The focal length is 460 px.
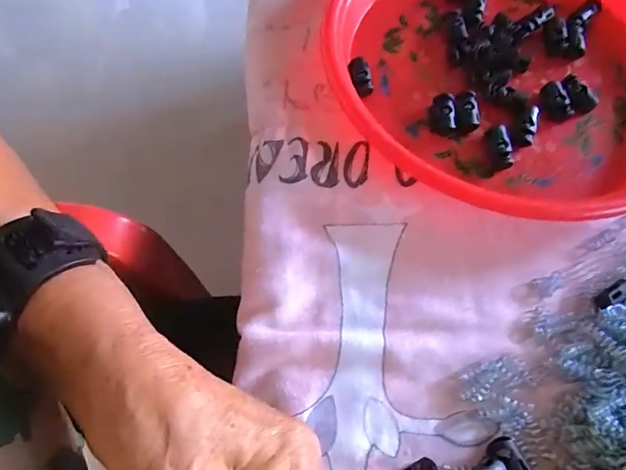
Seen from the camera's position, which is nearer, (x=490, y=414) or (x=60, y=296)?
(x=60, y=296)

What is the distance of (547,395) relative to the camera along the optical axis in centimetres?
23.4

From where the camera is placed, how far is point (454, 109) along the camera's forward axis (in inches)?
11.69

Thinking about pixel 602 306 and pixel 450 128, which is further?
pixel 450 128

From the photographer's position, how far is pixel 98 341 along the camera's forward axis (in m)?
0.179

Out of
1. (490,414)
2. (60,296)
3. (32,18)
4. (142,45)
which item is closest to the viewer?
(60,296)

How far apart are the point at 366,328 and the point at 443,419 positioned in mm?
59

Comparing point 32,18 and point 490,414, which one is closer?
point 490,414

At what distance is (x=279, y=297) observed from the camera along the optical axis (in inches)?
9.91

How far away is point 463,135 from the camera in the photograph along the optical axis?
0.300 m

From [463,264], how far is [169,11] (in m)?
1.539

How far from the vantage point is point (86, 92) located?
1679 millimetres

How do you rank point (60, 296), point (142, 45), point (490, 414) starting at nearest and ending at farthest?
point (60, 296), point (490, 414), point (142, 45)

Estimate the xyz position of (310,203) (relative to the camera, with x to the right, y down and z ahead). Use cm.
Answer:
(-0.1, -1.9, 27.7)

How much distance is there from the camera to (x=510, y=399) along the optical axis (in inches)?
9.13

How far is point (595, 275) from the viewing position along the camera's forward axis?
10.40 inches

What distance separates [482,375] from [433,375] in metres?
0.025

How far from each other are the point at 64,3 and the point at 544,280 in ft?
5.192

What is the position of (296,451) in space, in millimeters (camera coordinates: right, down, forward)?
(-6, 82, 173)

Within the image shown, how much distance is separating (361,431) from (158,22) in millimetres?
1609

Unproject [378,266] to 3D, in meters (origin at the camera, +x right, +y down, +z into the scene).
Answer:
(0.038, 0.018, 0.264)

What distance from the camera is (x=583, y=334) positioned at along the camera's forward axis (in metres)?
0.246

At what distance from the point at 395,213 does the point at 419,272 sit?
0.039 meters
